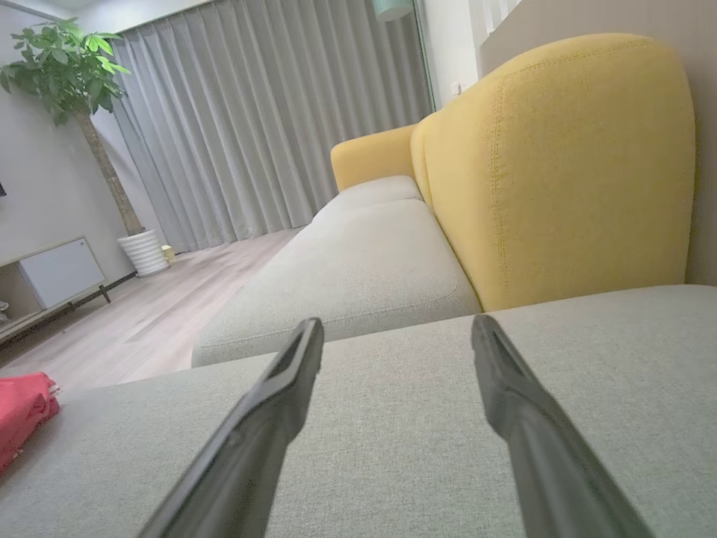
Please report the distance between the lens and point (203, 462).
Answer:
Its depth is about 6.6 centimeters.
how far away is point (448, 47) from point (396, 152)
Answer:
Approximately 76.4 centimeters.
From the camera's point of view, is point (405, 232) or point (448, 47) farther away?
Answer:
Point (448, 47), I'd say.
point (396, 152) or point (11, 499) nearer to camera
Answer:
Point (11, 499) is nearer the lens.
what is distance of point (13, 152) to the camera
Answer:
Looks like 270.4 centimeters.
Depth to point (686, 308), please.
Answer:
Somewhere near 35.8 centimeters.
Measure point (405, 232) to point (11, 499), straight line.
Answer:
Straight line: 88.9 centimeters.
